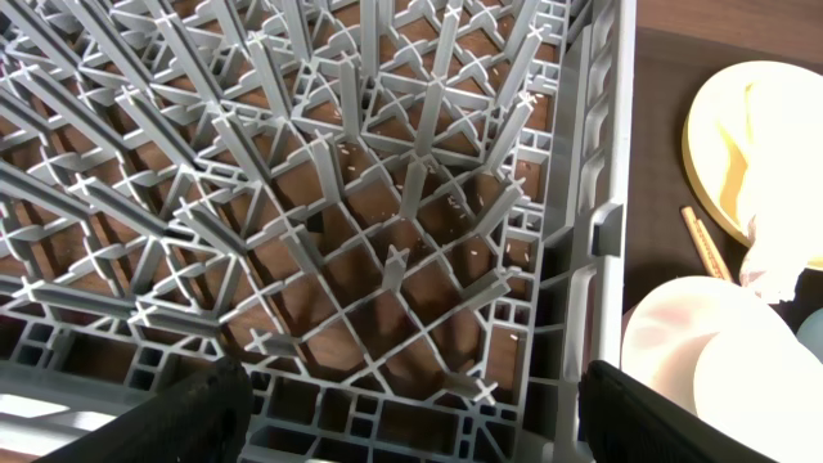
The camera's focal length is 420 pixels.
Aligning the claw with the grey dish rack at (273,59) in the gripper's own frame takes 9 centimetres left and 5 centimetres up.
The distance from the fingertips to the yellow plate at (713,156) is 36 centimetres.
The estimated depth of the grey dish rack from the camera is 26 centimetres.
